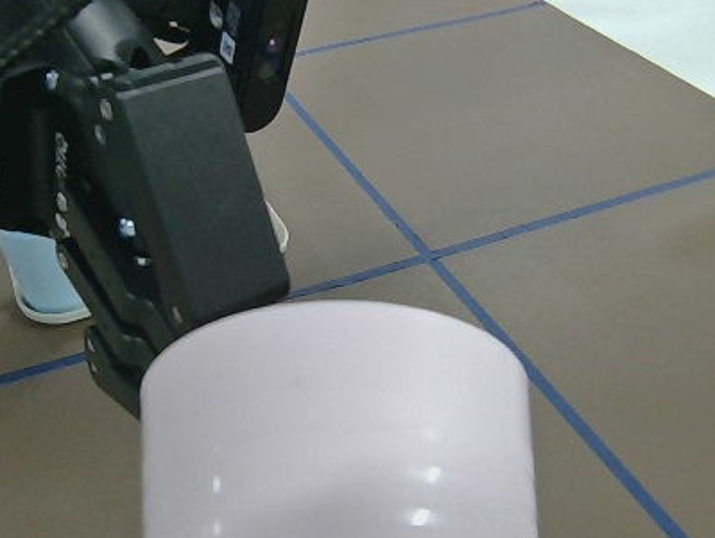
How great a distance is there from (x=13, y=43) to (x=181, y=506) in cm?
13.3

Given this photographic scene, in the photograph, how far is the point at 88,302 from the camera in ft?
0.851

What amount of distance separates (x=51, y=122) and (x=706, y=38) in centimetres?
122.4

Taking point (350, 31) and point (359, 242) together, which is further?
point (350, 31)

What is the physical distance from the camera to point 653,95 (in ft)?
2.961

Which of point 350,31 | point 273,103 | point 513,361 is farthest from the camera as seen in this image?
point 350,31

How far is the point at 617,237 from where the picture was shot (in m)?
0.707

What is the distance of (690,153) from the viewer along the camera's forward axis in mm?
812

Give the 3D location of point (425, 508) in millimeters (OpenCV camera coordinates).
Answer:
(12, 41, 144)

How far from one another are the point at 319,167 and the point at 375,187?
62 mm

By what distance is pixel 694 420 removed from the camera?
1.822 feet

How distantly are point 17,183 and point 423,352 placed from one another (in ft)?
0.509

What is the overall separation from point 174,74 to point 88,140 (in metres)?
0.037

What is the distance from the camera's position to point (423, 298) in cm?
64.1

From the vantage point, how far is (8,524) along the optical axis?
1.564 ft

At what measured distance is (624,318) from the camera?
630 mm

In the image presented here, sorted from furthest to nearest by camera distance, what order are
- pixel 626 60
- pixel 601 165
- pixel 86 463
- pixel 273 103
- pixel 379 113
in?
pixel 626 60 → pixel 379 113 → pixel 601 165 → pixel 86 463 → pixel 273 103

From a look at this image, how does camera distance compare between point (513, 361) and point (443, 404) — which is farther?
point (513, 361)

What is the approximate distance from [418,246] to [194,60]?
49.7cm

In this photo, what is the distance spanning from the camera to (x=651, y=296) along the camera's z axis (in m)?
0.649

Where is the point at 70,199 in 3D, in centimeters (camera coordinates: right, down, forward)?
(-8.5, -2.0, 23.8)

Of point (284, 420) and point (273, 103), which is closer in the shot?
point (284, 420)

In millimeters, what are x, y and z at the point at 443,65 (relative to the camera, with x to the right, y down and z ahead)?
(98, -233, 956)
